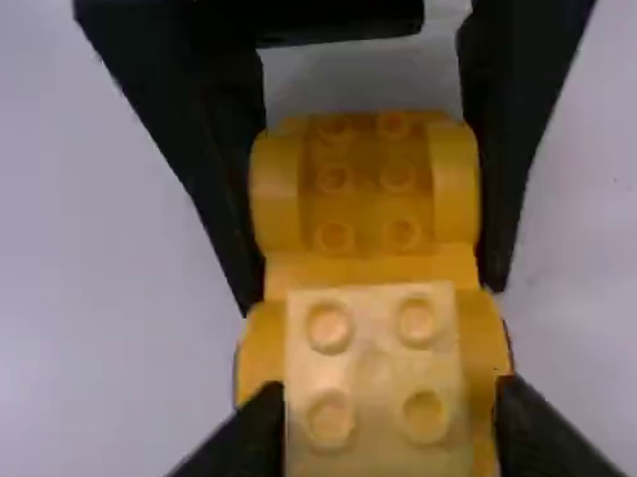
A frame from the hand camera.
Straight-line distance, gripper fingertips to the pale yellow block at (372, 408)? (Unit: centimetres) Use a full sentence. From the end effector fingertips to the pale yellow block at (372, 408) it is 0.8 centimetres.
